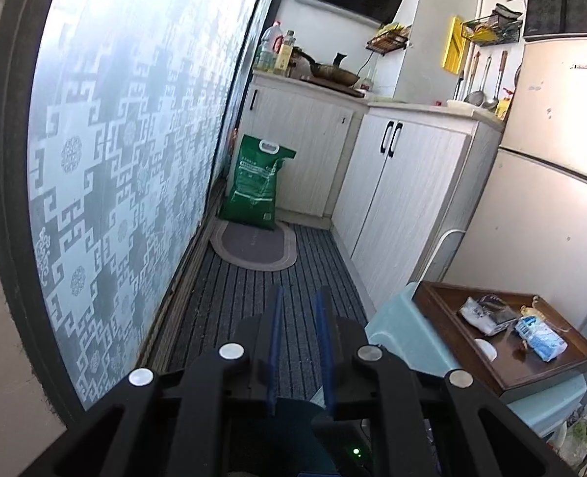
- How far into the scene is the surface at (315, 259), counting from the camera? Measure in centimeters. Digits only.
= 133
- distance from camera to the surface at (242, 161)? Measure in centimeters. Digits only.
= 139
- distance the surface at (548, 118) and the surface at (507, 373)
Measure in centimeters. Digits only.
= 53
- Determine whether the surface at (348, 72) or the surface at (548, 118) is closer to the camera.
= surface at (548, 118)
- Find the depth of the surface at (342, 16). Measure in centimeters. Digits only.
= 154
